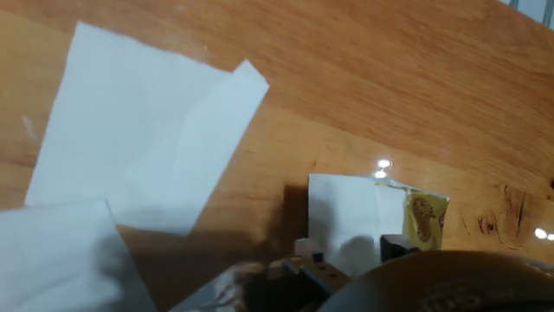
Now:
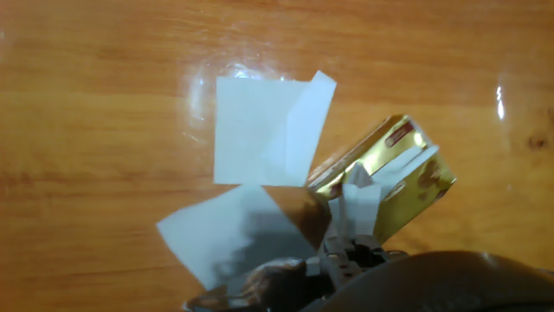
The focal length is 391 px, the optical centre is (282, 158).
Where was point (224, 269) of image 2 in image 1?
out of view
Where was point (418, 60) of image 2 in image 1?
[377, 80]
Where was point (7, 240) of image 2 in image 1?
out of view
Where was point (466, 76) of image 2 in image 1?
[427, 119]
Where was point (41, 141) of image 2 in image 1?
out of view
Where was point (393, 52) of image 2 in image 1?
[350, 58]
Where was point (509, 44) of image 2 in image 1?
[480, 96]
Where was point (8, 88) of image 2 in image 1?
out of view
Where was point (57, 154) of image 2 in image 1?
out of view
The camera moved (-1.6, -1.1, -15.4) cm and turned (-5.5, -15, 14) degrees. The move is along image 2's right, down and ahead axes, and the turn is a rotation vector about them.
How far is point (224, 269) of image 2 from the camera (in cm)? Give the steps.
In image 1: out of view, so can't triangulate
Estimated depth ≈ 42.6 cm
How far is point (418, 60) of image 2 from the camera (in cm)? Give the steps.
In image 1: (377, 80)
Lens distortion: small
With the camera's turn undone = (377, 80) rotated by (5.5, 15, -14) degrees = (468, -7)
Disparity in y = -7 - 60 = -67 px
Pixels from centre = -7 - 158 = -165 px
Depth = (focal length × move down - pixels from centre × move ahead) / disparity = (391 × (-1.1) - (-165) × (-15.4)) / (-67) = (-430.1 - 2541) / (-67) = -2971.1 / (-67) = 44.3 cm
